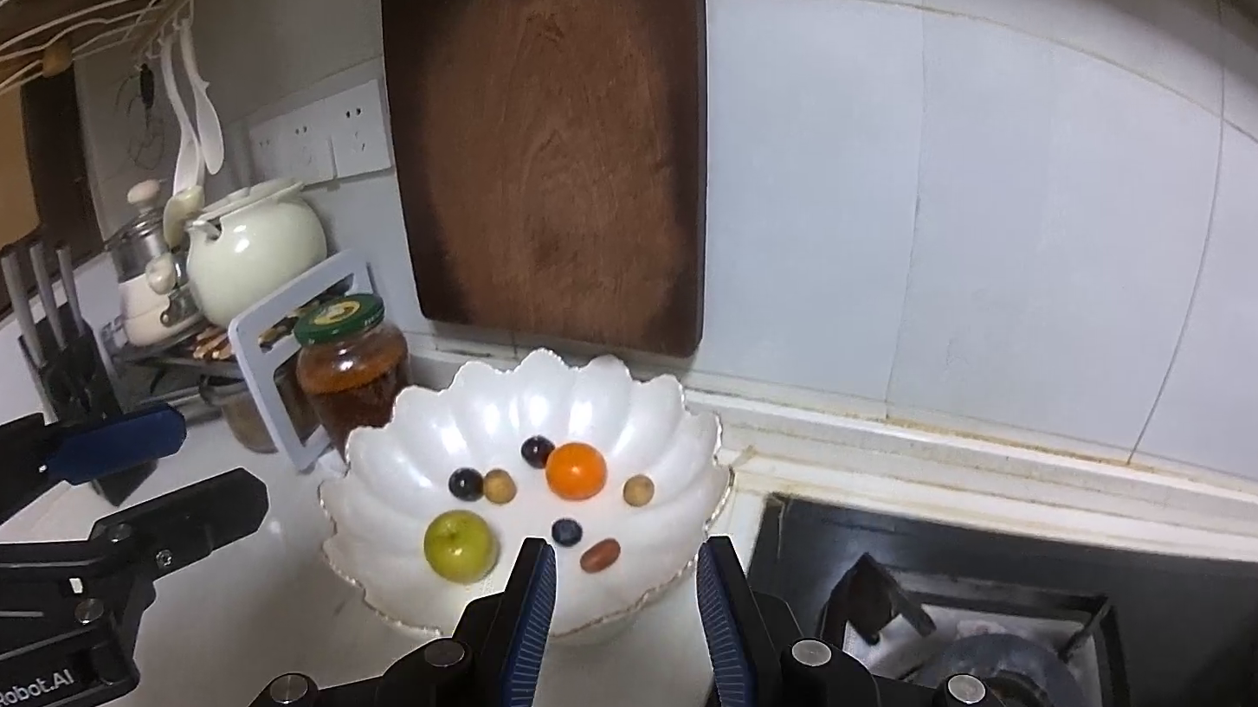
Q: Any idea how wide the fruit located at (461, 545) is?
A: 48 millimetres
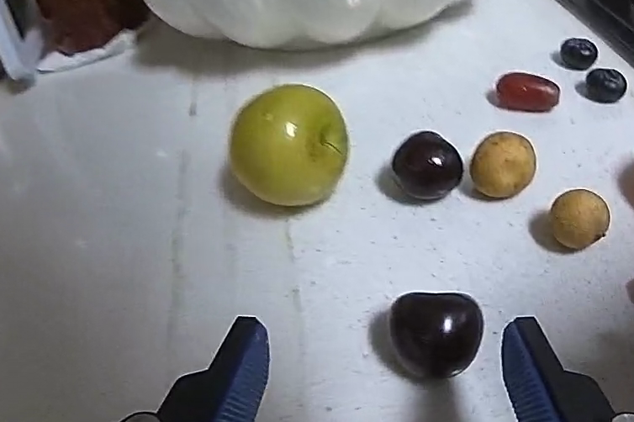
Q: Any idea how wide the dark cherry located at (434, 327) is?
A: 27 millimetres
